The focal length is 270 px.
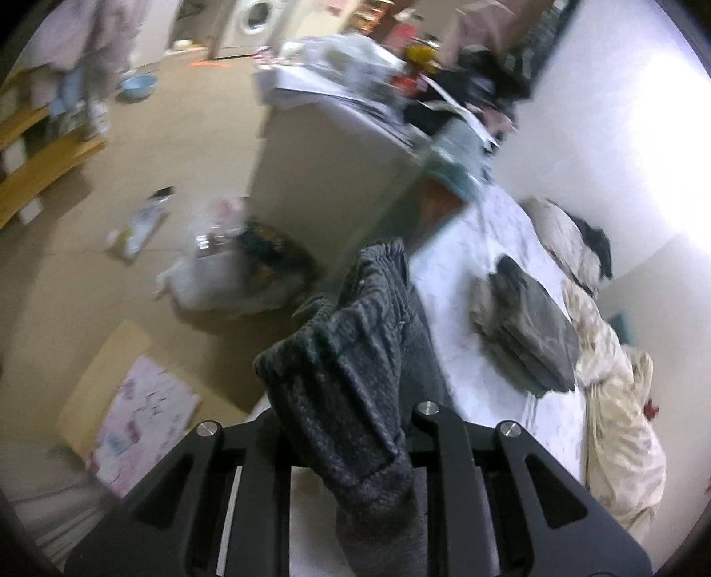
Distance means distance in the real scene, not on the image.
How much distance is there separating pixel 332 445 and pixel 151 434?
0.550 metres

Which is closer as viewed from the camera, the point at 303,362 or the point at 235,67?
the point at 303,362

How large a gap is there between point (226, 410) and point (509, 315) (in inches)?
22.74

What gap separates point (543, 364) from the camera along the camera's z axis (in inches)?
16.37

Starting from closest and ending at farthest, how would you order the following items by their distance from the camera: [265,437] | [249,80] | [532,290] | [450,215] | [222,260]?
1. [265,437]
2. [450,215]
3. [532,290]
4. [222,260]
5. [249,80]

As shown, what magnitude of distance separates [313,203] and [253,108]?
3.515ft

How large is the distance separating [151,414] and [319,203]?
2.018 ft

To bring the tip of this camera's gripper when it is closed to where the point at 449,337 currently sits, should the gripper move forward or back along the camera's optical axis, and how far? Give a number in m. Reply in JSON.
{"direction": "forward", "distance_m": 0.313}

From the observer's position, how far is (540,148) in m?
1.063

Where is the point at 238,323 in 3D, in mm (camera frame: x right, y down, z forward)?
(-326, 107, 704)

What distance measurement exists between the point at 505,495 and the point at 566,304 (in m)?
1.342

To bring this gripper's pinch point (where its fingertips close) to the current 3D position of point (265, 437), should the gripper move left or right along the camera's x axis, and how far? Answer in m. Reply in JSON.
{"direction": "left", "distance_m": 0.026}

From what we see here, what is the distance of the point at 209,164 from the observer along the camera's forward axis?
903 mm

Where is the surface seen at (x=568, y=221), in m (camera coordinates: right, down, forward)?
(1.156, -0.347, 1.138)

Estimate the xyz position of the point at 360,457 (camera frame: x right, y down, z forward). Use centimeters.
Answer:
(0.1, 4.7, 6.4)

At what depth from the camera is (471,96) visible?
2.102ft

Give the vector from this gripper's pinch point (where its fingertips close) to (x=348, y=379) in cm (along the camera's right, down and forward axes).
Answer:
(-0.2, -0.9, -6.0)

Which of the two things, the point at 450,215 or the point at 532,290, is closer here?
the point at 450,215

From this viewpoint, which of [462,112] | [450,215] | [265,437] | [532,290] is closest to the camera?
[265,437]

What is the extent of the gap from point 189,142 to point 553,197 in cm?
185.0

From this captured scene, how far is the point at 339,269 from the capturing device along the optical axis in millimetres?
490

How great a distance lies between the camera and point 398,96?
0.491 metres

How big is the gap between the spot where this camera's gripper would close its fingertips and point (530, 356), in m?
0.440

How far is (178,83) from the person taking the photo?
1.054m

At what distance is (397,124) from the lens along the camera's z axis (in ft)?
1.625

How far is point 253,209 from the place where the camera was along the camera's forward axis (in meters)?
0.775

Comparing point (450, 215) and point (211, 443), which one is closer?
point (211, 443)
